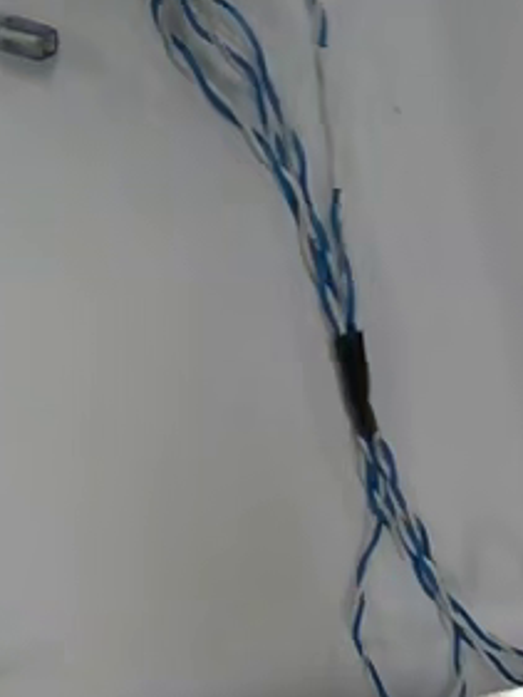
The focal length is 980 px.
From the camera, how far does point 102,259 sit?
0.179m

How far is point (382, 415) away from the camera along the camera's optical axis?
0.183 meters

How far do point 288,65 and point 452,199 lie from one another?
36 millimetres

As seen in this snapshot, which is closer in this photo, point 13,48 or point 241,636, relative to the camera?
point 13,48

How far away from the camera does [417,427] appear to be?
0.600 ft

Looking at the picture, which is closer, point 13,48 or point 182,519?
point 13,48

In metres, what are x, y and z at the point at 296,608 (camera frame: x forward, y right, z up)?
(0.193, 0.007, -0.052)

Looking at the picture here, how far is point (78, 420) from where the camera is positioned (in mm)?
186

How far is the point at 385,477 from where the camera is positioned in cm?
18.5

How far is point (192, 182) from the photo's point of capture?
0.175 metres

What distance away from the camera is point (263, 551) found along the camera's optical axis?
191mm

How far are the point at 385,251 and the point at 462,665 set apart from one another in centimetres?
8.6

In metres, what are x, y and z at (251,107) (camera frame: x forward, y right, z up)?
(0.171, -0.001, 0.040)

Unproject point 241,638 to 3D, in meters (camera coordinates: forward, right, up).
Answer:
(0.195, -0.004, -0.059)

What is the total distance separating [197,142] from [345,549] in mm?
81

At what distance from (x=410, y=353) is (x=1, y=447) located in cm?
7.9

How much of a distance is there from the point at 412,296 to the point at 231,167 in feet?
0.128

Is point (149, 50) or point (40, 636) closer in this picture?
point (149, 50)

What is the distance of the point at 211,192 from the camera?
175 mm

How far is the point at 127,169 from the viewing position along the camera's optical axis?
0.175 meters
